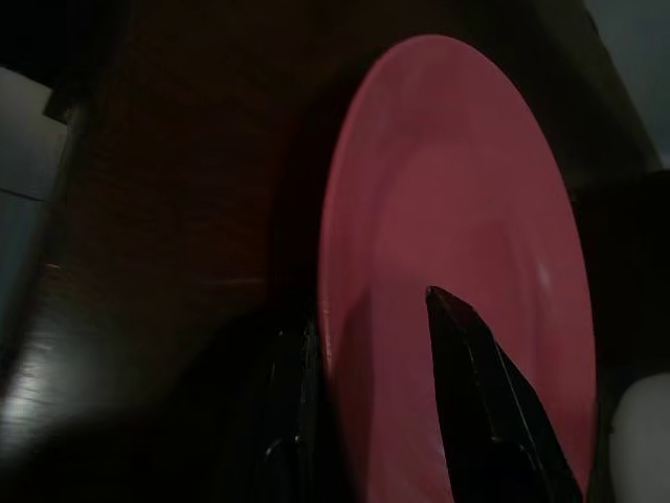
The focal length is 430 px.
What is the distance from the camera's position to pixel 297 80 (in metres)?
0.141

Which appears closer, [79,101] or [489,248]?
[79,101]

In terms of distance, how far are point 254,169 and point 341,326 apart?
5.2 centimetres

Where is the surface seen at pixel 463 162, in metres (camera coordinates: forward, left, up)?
(0.197, -0.055, 0.040)

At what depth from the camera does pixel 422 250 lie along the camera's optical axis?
0.154 metres

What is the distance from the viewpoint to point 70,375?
0.085 m

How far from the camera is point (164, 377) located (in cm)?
9.8

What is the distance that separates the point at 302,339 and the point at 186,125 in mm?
64

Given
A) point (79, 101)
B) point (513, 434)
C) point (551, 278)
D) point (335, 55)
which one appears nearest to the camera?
point (513, 434)

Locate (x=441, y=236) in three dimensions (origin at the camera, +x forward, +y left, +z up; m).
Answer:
(0.166, -0.038, 0.006)

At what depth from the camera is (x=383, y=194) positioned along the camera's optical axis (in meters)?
0.147

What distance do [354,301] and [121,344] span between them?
58 millimetres

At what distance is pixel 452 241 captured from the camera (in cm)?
17.2

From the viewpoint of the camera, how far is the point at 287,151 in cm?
13.3

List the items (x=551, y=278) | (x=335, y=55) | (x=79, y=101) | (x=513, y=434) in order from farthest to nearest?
(x=551, y=278) → (x=335, y=55) → (x=79, y=101) → (x=513, y=434)

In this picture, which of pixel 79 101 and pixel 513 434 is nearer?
pixel 513 434

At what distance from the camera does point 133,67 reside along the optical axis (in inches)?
4.11

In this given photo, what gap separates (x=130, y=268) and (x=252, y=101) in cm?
6.0

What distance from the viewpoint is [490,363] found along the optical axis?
80 millimetres

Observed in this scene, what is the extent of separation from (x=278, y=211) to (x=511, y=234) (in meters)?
0.140

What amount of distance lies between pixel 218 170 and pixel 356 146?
0.125 ft

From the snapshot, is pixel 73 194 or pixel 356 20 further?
pixel 356 20

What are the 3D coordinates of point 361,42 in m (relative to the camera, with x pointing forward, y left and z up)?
(0.167, -0.007, 0.081)
